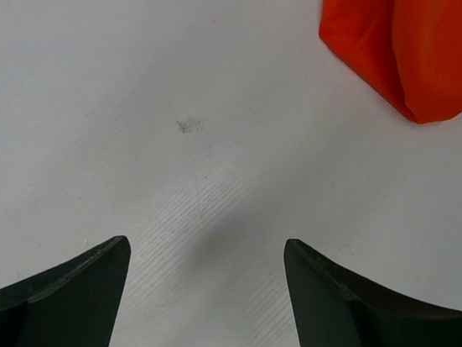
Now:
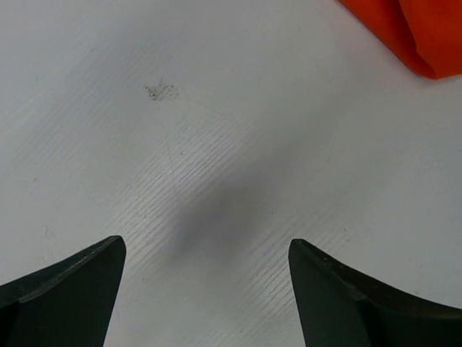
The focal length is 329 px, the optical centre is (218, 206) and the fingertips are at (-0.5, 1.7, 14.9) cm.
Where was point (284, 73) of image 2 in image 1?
[294, 112]
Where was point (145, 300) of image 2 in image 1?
[170, 306]
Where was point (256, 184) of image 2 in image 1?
[270, 204]
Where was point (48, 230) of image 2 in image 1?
[88, 242]
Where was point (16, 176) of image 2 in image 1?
[63, 195]
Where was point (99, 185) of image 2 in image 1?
[134, 203]
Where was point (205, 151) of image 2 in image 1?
[226, 176]
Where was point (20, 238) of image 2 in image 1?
[64, 248]
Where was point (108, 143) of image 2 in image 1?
[143, 167]
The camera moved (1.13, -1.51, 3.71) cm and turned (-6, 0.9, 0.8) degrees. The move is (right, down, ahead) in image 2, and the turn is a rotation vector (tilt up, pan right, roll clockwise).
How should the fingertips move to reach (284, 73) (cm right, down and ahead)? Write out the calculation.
Same point in image 1: (294, 112)
Lens distortion: small
Without the rotation = (294, 112) rotated by (6, -0.9, -0.8) degrees = (290, 73)
Shift in x = 290 - 284 = 6 px, too small to triangulate
Depth by eye ~ 23.8 cm
Right of the camera = (x - centre x) * depth / focal length = (284 - 218) * 23.8 / 329 = 4.8 cm
Down from the camera = (y - centre y) * depth / focal length = (73 - 206) * 23.8 / 329 = -9.6 cm
Offset = (right, down, depth) - fingertips = (4.8, -9.6, 23.8) - (-0.5, 1.7, 14.9) = (5.3, -11.3, 8.9) cm
Between the fingers? no
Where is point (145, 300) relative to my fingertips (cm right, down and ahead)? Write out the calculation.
Same point in image 1: (170, 306)
Lens distortion: small
Without the rotation = (170, 306) rotated by (6, -0.9, -0.8) degrees = (167, 270)
Shift in y = 270 - 300 = -30 px
Pixels from centre = 270 - 206 = 64 px
Depth = (focal length * move down - pixels from centre * move ahead) / shift = (329 * (-1.51) - 64 * 3.71) / (-30) = (-496.79 - 237.44) / (-30) = -734.23 / (-30) = 24.5 cm
Right of the camera = (x - centre x) * depth / focal length = (145 - 218) * 24.5 / 329 = -5.4 cm
Down from the camera = (y - centre y) * depth / focal length = (300 - 206) * 24.5 / 329 = 7.0 cm
Offset = (right, down, depth) - fingertips = (-5.4, 7.0, 24.5) - (-0.5, 1.7, 14.9) = (-4.9, 5.3, 9.6) cm
Between the fingers? no
